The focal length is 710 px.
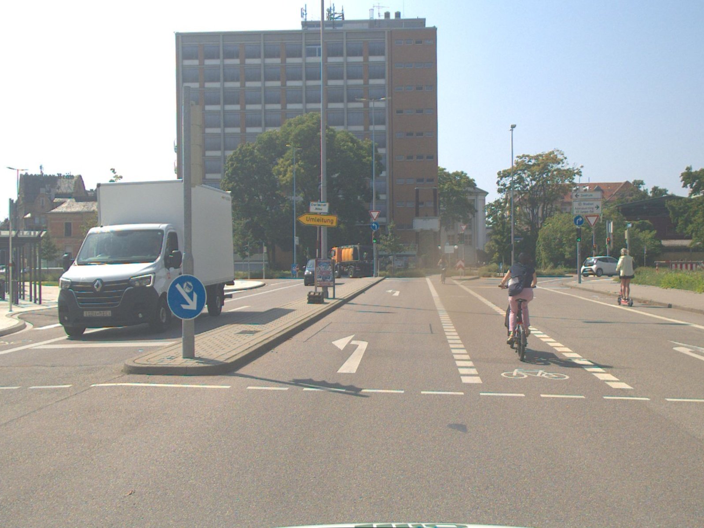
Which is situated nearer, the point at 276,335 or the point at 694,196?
the point at 276,335

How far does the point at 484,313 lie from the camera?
1981 cm

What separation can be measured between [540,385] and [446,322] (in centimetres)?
819

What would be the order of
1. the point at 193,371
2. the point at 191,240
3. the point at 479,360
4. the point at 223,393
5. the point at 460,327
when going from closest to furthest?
the point at 223,393, the point at 193,371, the point at 479,360, the point at 460,327, the point at 191,240

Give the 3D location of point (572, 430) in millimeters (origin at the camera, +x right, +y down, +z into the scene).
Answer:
(2026, 1457, 6492)

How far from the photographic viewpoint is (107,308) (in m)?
14.3

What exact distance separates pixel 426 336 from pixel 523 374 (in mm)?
4484

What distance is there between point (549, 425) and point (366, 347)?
5911mm

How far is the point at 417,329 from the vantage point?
15301 millimetres

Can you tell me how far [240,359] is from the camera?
9.98m

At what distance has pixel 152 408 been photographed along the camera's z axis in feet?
24.1

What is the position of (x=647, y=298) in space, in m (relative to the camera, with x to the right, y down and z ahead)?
(11.08, 1.24, 26.35)

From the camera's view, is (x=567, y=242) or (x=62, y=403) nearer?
(x=62, y=403)

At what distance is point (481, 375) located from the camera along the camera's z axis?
9.44 m

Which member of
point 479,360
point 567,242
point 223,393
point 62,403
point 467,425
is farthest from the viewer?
point 567,242

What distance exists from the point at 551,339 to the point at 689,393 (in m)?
5.36

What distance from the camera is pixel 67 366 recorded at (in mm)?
10612

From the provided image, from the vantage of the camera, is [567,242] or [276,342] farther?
[567,242]

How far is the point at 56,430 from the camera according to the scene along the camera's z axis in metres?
6.41

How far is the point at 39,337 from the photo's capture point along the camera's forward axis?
14.8 meters

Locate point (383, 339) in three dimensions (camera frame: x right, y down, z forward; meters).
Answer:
(0.58, 1.36, 13.41)

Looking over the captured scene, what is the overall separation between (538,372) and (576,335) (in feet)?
15.8

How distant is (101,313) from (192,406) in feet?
25.3
